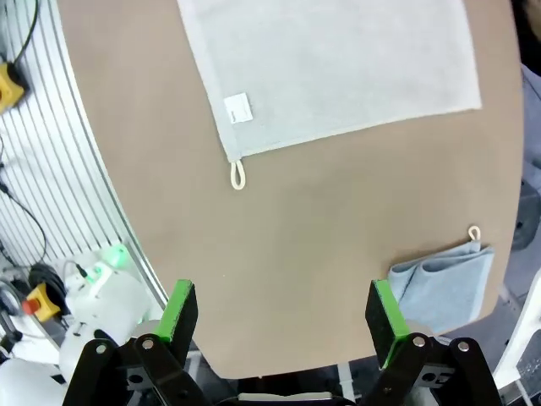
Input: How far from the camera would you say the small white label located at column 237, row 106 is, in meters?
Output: 0.336
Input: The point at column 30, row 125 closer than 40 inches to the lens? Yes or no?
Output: yes
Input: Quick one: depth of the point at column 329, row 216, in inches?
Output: 15.7
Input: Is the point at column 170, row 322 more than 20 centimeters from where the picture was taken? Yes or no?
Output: no
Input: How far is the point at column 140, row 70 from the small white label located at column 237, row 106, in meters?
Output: 0.127
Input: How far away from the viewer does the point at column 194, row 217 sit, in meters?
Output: 0.399
